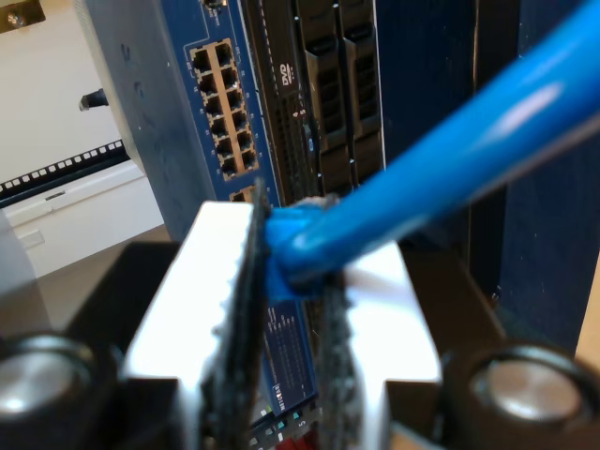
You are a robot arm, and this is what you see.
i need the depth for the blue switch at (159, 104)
41.7 centimetres
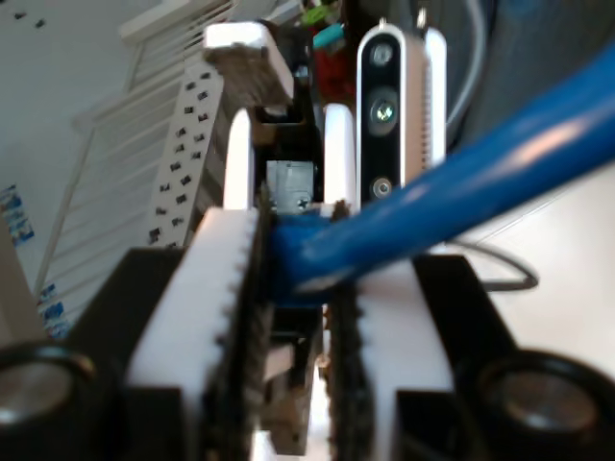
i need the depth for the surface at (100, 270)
425.8 centimetres
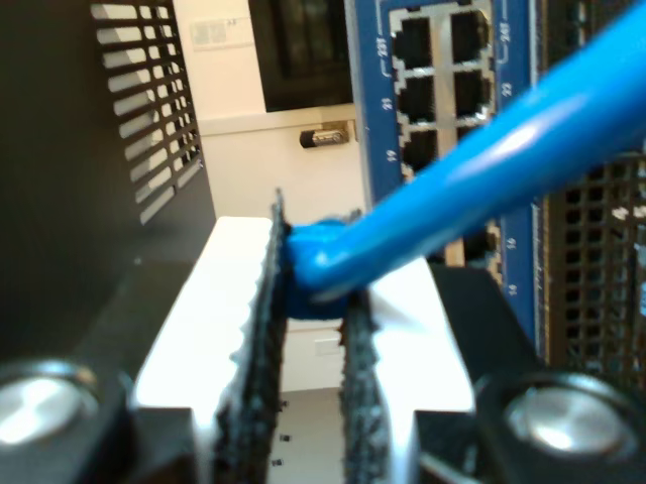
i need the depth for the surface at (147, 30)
47.5 centimetres
